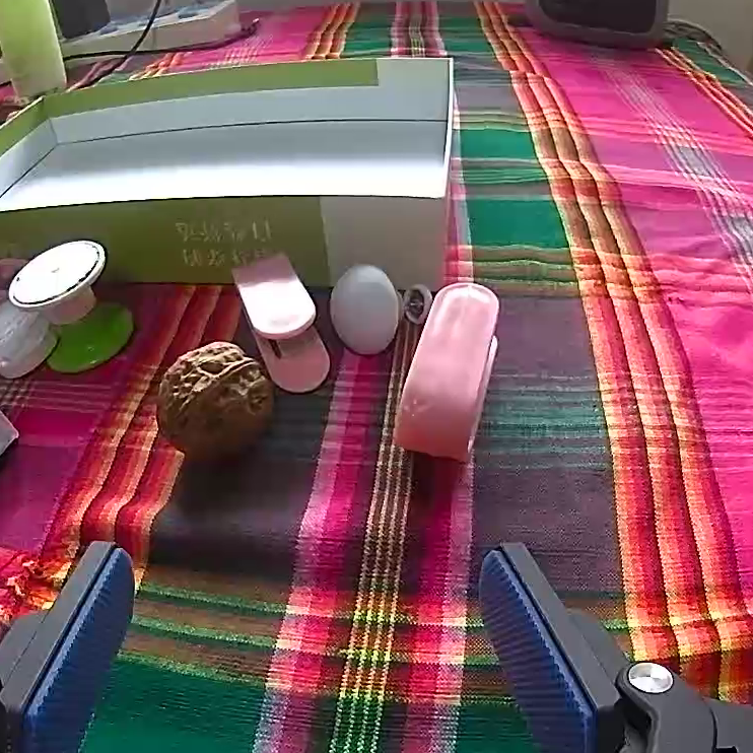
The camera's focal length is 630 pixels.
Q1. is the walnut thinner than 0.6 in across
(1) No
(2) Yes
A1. 1

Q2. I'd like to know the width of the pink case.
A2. 0.7 in

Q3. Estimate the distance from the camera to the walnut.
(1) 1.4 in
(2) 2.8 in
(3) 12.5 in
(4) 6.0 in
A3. 4

